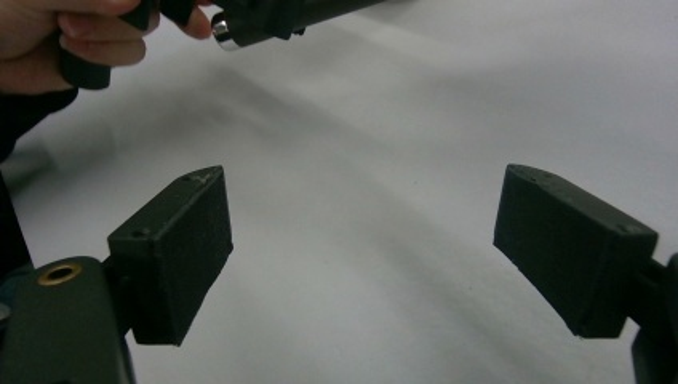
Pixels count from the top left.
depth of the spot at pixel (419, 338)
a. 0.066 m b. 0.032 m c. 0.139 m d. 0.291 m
c.
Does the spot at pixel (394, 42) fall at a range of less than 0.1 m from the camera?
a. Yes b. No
b.
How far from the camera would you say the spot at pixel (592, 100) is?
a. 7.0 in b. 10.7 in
a.
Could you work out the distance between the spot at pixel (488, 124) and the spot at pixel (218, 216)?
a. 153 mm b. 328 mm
a.
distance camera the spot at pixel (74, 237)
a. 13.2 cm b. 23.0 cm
b.
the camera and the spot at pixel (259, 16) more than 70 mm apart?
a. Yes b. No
a.
